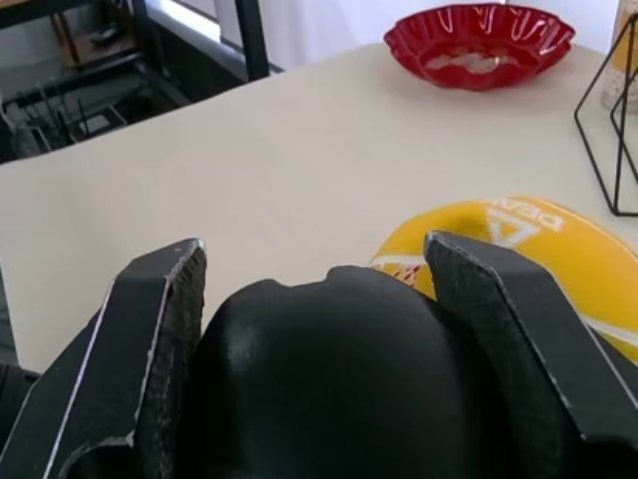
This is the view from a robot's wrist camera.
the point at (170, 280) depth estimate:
7 cm.
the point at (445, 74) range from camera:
77 cm.
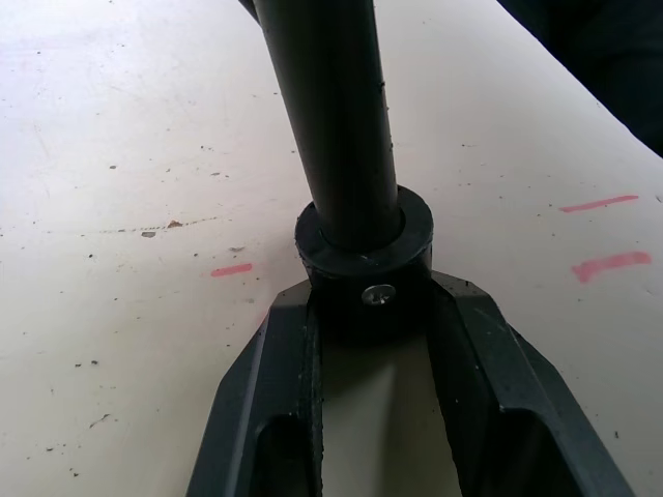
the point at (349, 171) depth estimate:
7 cm.
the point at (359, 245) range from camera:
8 cm.
